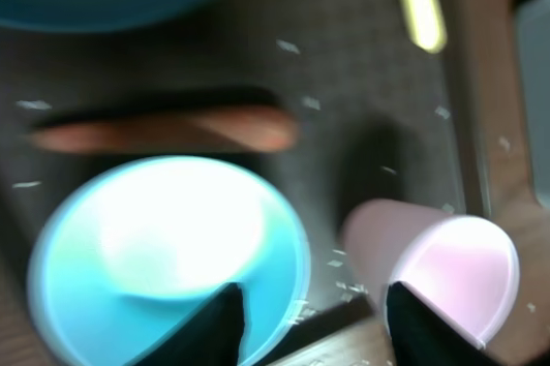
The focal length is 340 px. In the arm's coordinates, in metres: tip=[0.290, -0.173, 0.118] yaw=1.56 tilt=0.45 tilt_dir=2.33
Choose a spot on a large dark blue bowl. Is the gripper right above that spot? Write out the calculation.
Large dark blue bowl: pixel (38, 8)
Going straight down, the gripper lands at: (245, 206)
Offset right in the picture ≈ -0.090 m
Offset up in the picture ≈ 0.098 m
Picture right, in the arm's axes = (cos(yaw), sin(yaw)) = (cos(1.56), sin(1.56)) = (0.011, 1.000)
Picture up, in the arm's axes = (-sin(yaw), cos(yaw)) = (-1.000, 0.011)
Move = offset right * picture right + offset up * picture up = -0.090 * (0.011, 1.000) + 0.098 * (-1.000, 0.011) = (-0.099, -0.089) m
Goal = tip + move = (0.290, -0.173) + (-0.099, -0.089) = (0.191, -0.262) m
Length of the move = sqrt((-0.099)^2 + (-0.089)^2) = 0.133 m
Lined up (within 0.02 m)? 0.133 >= 0.02, so no
